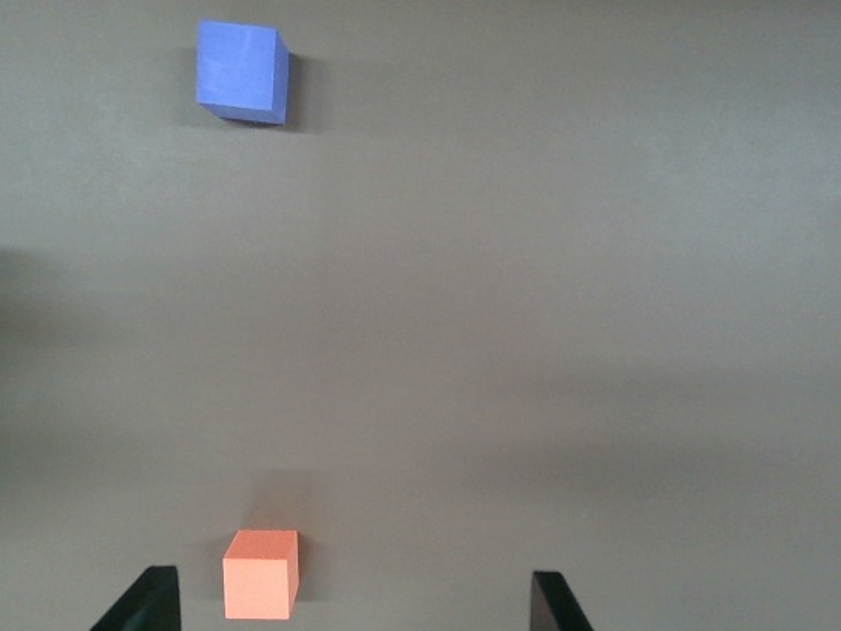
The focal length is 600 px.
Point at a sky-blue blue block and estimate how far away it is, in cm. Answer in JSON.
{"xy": [244, 60], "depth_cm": 46.1}
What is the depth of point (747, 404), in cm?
58.6
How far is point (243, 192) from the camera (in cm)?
53.6
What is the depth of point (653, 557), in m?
0.619
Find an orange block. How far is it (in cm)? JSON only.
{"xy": [261, 571], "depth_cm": 55.4}
